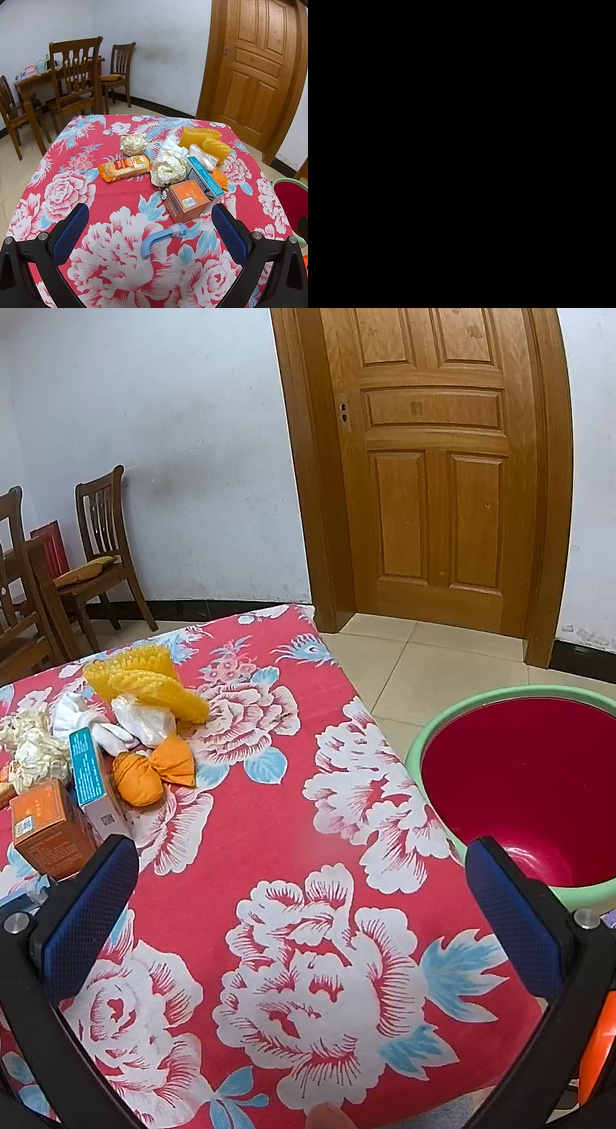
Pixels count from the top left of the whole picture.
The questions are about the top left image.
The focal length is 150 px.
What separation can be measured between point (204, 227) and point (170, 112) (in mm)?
1681

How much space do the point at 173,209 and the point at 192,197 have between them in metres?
0.035

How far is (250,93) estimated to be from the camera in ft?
3.946

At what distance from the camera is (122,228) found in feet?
0.636

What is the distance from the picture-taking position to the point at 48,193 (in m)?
0.221

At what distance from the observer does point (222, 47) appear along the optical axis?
1113 mm

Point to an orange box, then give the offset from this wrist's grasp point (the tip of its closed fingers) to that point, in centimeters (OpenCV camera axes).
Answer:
(185, 201), offset (4.4, 2.0, 5.4)

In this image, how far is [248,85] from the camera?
3.873ft

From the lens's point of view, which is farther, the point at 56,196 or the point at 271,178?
the point at 271,178

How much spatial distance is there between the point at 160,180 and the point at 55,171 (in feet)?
0.749

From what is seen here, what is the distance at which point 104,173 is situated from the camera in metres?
0.264

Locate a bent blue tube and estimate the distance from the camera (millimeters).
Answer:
(155, 239), 173 millimeters

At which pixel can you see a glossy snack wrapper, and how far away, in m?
(124, 167), 0.264 m

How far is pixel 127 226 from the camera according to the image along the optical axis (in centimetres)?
19.8

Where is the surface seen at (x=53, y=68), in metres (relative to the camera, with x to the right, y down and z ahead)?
(-0.671, -0.596, 0.693)

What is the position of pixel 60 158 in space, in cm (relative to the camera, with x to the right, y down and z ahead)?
(-22.4, 0.7, 30.0)

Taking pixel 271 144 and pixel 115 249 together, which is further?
pixel 271 144

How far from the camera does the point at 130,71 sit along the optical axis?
5.841 feet

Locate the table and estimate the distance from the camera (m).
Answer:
(36, 189), 0.222 m

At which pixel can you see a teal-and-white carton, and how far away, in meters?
[204,177], 0.219 meters

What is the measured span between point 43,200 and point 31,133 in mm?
1949

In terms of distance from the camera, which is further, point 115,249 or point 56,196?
point 56,196
